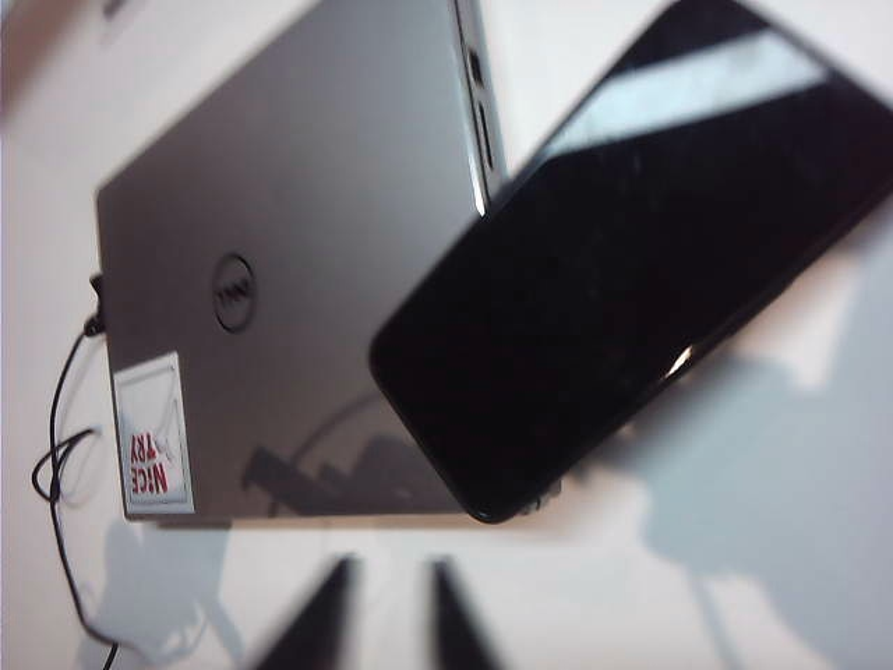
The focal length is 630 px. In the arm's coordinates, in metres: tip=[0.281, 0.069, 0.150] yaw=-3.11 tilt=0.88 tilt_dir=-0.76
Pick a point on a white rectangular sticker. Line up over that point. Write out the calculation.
White rectangular sticker: at (154, 447)
Spot straight below the gripper: (701, 473)
Gap right in the image ≈ -0.318 m
Gap up in the image ≈ -0.025 m (as if seen from straight overhead; perspective puts the point's pixel above the landing spot)
Image right, in the arm's axes = (cos(yaw), sin(yaw)) = (cos(-3.11), sin(-3.11)) = (-1.000, -0.032)
Image up, in the arm's axes = (-sin(yaw), cos(yaw)) = (0.032, -1.000)
Move = gap right × image right + gap up × image up = -0.318 × (-1.000, -0.032) + (-0.025) × (0.032, -1.000) = (0.317, 0.035) m
New position = tip + move = (0.281, 0.069) + (0.317, 0.035) = (0.598, 0.104) m
Length of the move = √(0.317² + 0.035²) = 0.319 m
Lined up already (within 0.02 m)? 0.319 ≥ 0.02, so no
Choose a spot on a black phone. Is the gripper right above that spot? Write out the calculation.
Black phone: at (723, 154)
Spot straight below the gripper: (701, 473)
Gap right in the image ≈ 0.012 m
Gap up in the image ≈ 0.090 m
Image right, in the arm's axes = (cos(yaw), sin(yaw)) = (cos(-3.11), sin(-3.11)) = (-1.000, -0.032)
Image up, in the arm's axes = (-sin(yaw), cos(yaw)) = (0.032, -1.000)
Move = gap right × image right + gap up × image up = 0.012 × (-1.000, -0.032) + 0.090 × (0.032, -1.000) = (-0.009, -0.090) m
New position = tip + move = (0.281, 0.069) + (-0.009, -0.090) = (0.272, -0.021) m
Length of the move = √((-0.009)² + (-0.090)²) = 0.090 m
Lined up (within 0.02 m)? 0.090 ≥ 0.02, so no
